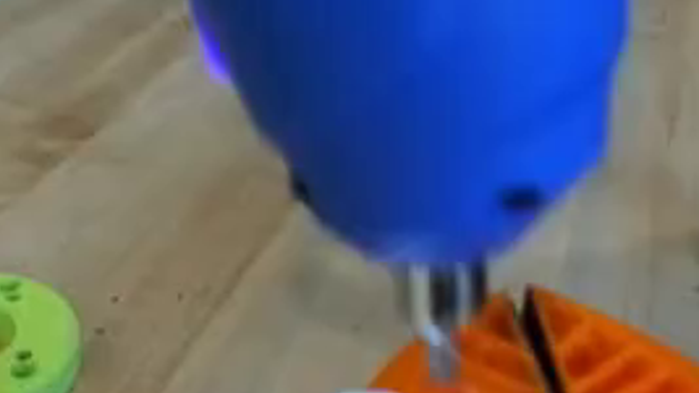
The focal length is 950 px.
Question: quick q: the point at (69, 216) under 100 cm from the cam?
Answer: yes

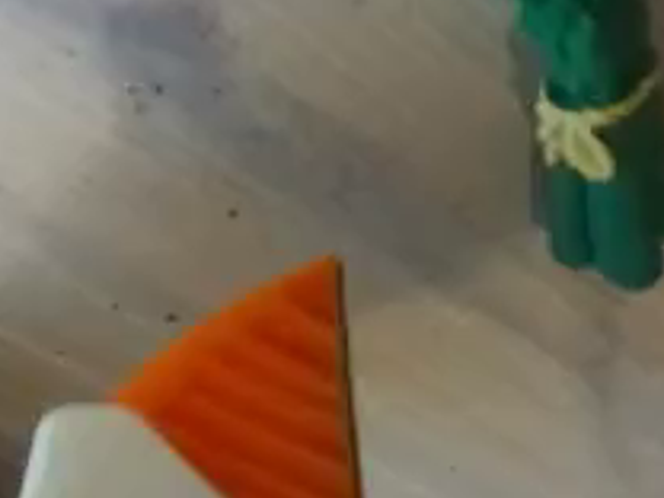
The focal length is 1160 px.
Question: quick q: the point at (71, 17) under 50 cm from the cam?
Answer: yes

